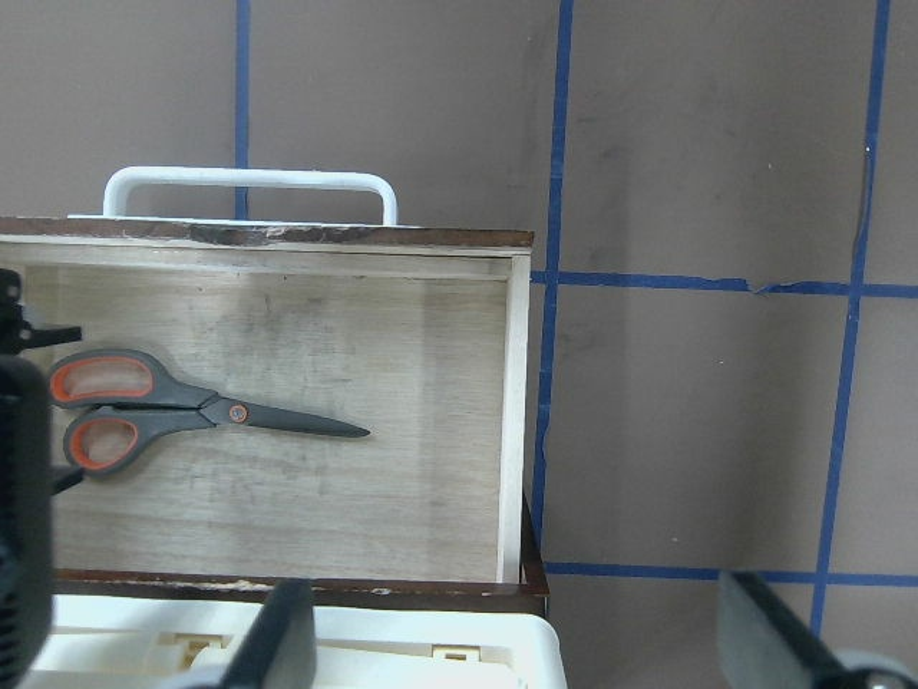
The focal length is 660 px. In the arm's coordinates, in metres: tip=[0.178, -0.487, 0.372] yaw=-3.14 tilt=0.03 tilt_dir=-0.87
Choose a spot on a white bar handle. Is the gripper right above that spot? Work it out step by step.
White bar handle: pixel (129, 178)
Where the gripper would land: (491, 411)
Error right in the image ≈ -0.206 m
Error up in the image ≈ 0.140 m
Image right, in the arm's axes = (cos(yaw), sin(yaw)) = (cos(-3.14), sin(-3.14)) = (-1.000, -0.002)
Image up, in the arm's axes = (-sin(yaw), cos(yaw)) = (0.002, -1.000)
Move = error right × image right + error up × image up = -0.206 × (-1.000, -0.002) + 0.140 × (0.002, -1.000) = (0.206, -0.140) m
New position = tip + move = (0.178, -0.487) + (0.206, -0.140) = (0.384, -0.627) m
Length of the move = √(0.206² + (-0.140)²) = 0.249 m
Lined up (within 0.02 m)? 0.249 ≥ 0.02, so no
